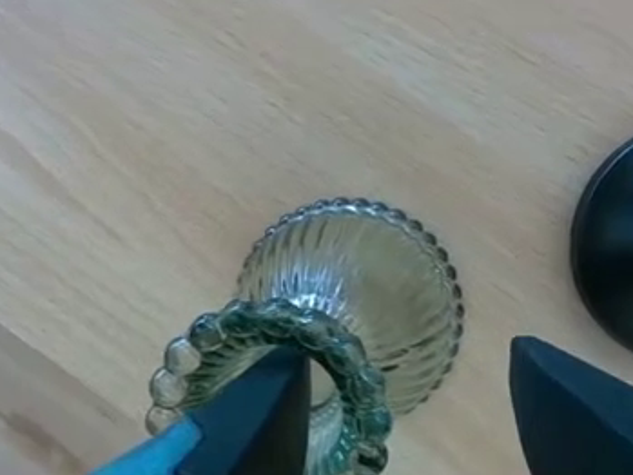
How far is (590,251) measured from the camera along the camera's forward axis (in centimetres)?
15.4

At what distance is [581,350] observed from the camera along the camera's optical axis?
0.535 ft

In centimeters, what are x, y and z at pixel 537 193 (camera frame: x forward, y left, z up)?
(16.3, -6.3, 1.3)

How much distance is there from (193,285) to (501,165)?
10.0 cm

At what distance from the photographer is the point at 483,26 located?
0.538 feet

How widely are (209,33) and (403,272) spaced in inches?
3.60

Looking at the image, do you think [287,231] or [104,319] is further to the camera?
[104,319]

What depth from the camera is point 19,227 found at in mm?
199

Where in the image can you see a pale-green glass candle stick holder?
(356, 309)

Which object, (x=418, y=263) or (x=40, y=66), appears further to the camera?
(x=40, y=66)

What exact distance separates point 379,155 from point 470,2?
4.9 centimetres

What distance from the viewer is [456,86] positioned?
0.17 metres

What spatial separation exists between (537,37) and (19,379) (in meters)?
0.35

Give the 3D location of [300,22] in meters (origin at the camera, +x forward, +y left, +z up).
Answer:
(0.175, 0.004, 0.062)

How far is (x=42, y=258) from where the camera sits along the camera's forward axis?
0.20 metres

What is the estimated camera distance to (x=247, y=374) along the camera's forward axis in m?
0.09

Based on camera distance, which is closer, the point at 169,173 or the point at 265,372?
the point at 265,372

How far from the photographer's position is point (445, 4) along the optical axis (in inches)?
6.53
